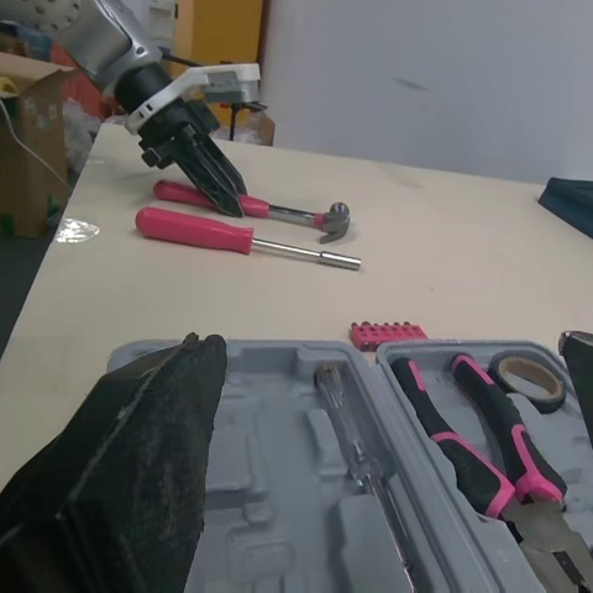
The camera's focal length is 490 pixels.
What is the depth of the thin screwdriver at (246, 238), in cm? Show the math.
Physical size ~ 17.6 cm
Edge pixels: (136, 220), (358, 258)
Size in pixels = sqrt((358 - 136)**2 + (258 - 220)**2) = 225 px
Distance from the camera = focal length * physical size / size in pixels = 490 * 17.6 / 225 = 38.3 cm
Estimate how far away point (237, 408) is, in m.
0.223
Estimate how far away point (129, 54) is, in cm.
40.2
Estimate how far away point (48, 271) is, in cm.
30.9
